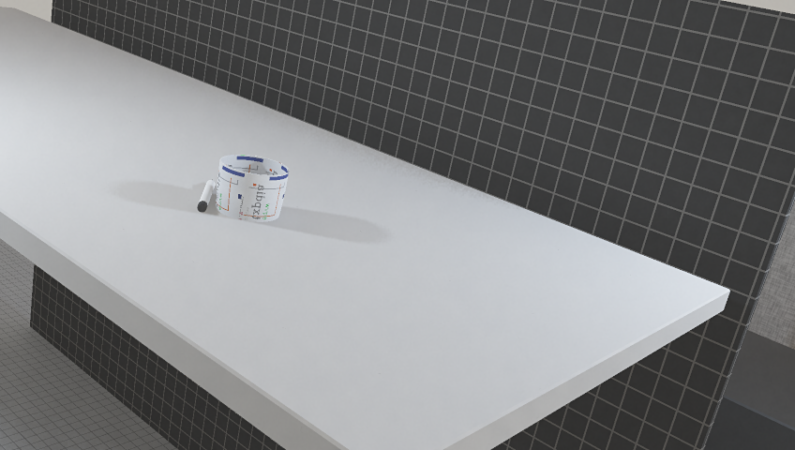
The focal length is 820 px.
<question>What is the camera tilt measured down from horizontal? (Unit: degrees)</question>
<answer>17°</answer>
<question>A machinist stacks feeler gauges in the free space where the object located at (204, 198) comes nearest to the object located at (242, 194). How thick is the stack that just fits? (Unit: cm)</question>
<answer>0.7 cm</answer>
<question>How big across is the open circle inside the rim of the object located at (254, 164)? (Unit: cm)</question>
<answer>7.2 cm</answer>
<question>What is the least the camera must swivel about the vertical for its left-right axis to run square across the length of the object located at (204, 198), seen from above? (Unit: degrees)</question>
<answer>10°</answer>
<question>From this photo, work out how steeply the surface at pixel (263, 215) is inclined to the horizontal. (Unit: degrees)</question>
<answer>84°</answer>
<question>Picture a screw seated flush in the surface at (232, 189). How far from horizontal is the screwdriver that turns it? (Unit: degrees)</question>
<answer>2°</answer>
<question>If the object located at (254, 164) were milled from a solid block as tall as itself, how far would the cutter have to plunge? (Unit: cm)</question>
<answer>4.6 cm</answer>
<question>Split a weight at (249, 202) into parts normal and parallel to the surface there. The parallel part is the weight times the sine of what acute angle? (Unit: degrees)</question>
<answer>86°</answer>
